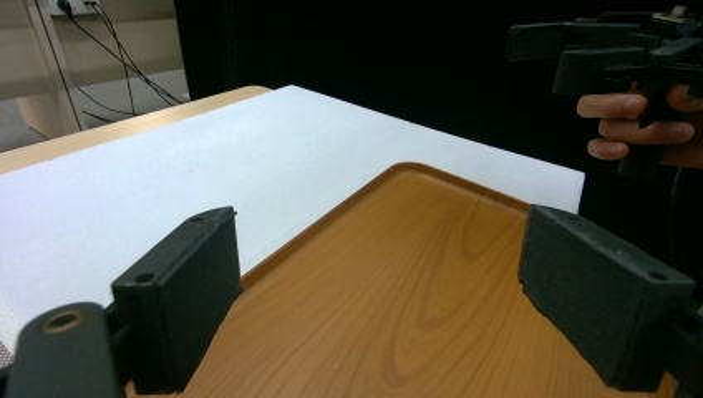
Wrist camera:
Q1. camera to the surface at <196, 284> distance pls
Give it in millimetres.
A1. ~74 millimetres

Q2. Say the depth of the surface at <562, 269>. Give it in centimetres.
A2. ~8.2 centimetres

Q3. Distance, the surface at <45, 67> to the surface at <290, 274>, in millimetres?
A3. ~1398 millimetres

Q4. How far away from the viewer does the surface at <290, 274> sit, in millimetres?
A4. ~278 millimetres

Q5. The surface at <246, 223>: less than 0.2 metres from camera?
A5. No

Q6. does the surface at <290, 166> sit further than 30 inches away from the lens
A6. No

